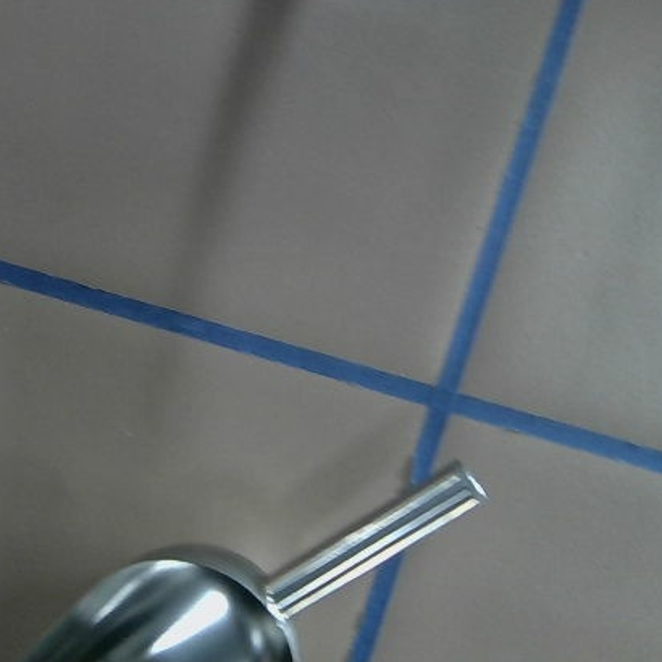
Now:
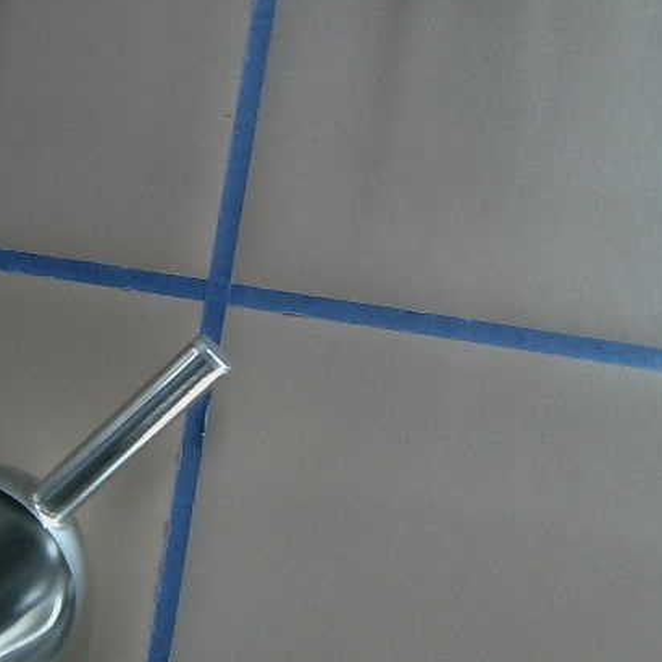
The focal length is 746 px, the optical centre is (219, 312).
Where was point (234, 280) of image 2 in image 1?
[461, 389]
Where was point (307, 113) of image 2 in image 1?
[558, 236]
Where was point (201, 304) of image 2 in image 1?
[425, 409]
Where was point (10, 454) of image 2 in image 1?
[216, 529]
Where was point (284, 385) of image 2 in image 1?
[496, 498]
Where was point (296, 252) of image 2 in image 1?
[526, 371]
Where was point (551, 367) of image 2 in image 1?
out of view
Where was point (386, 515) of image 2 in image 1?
[576, 636]
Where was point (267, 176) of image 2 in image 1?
[508, 293]
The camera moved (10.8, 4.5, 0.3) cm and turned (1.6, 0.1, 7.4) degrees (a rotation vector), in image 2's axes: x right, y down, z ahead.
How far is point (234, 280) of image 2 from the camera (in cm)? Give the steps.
Same point in image 1: (461, 389)
Lens distortion: small
Corrected for the turn = (461, 389) rotated by (-1.6, -0.1, -7.4) degrees = (469, 378)
Disparity in x = 469 − 234 = 235 px
Pixels from centre = 469 − 219 = 250 px
Depth = (focal length × move right − pixels from centre × move ahead) / disparity = (746 × 10.8 − 250 × 0.3) / 235 = (8056.8 − 75) / 235 = 7981.8 / 235 = 34.0 cm
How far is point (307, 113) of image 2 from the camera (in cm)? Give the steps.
Same point in image 1: (558, 236)
Lens distortion: small
Corrected for the turn = (558, 236) rotated by (-1.6, -0.1, -7.4) degrees = (544, 214)
Disparity in x = 544 − 307 = 237 px
Pixels from centre = 544 − 219 = 325 px
Depth = (focal length × move right − pixels from centre × move ahead) / disparity = (746 × 10.8 − 325 × 0.3) / 237 = (8056.8 − 97.5) / 237 = 7959.3 / 237 = 33.6 cm
